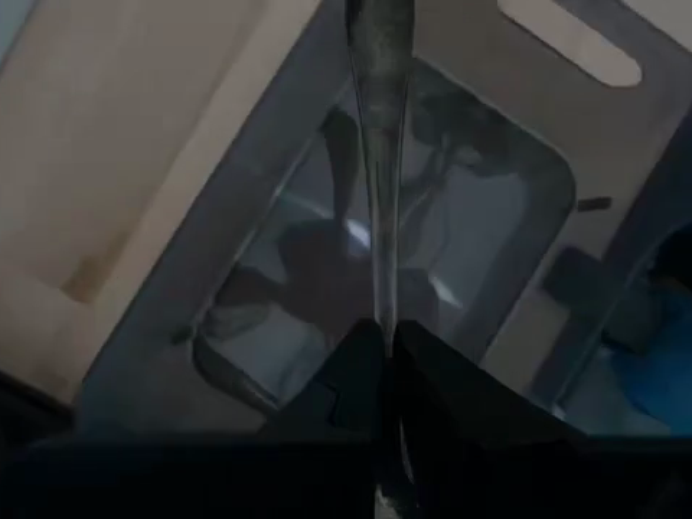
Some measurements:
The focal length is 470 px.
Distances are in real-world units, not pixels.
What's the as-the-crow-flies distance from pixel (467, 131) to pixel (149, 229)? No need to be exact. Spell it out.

One hundred fifty-five millimetres.

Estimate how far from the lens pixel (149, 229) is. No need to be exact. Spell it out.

Two hundred eleven millimetres.

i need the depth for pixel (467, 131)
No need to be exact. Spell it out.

Two hundred twenty-three millimetres.

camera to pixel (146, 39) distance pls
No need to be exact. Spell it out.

Two hundred eight millimetres.

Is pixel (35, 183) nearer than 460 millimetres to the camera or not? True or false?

True.

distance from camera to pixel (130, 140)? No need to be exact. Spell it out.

Two hundred nine millimetres.

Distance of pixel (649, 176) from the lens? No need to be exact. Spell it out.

Two hundred thirty-three millimetres.

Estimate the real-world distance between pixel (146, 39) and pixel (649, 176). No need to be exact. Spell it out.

Two hundred forty-nine millimetres.

